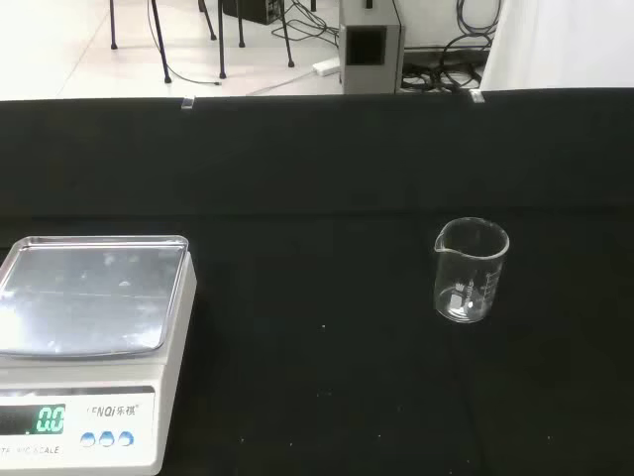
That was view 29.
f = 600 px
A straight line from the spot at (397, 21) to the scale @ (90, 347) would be 206.4 centimeters long.
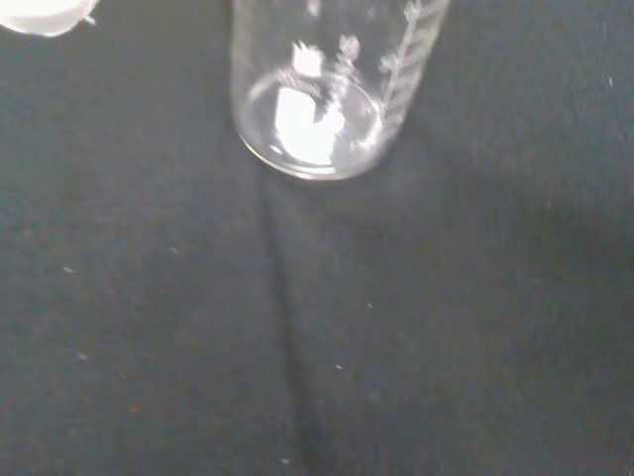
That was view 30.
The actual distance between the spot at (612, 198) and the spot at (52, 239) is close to 20.8 centimeters.
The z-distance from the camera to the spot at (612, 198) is 24.3 centimeters.
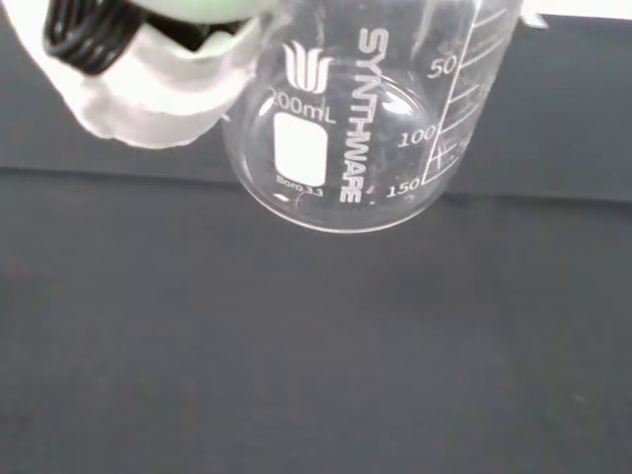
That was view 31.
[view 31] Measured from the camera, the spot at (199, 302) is 31.4 centimeters away.
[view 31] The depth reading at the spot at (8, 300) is 30.2 centimeters.
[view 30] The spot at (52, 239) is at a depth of 19.5 centimeters.
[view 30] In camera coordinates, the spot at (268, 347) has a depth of 18.7 centimeters.
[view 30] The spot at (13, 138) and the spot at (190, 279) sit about 8.3 centimeters from each other.
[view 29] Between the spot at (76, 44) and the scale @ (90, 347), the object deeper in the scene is the spot at (76, 44).
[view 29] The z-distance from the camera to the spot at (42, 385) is 55.1 centimeters.
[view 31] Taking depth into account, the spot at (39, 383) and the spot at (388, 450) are 15.7 centimeters apart.
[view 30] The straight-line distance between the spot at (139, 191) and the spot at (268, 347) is 7.2 centimeters.
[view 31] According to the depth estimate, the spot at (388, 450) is 26.4 centimeters from the camera.
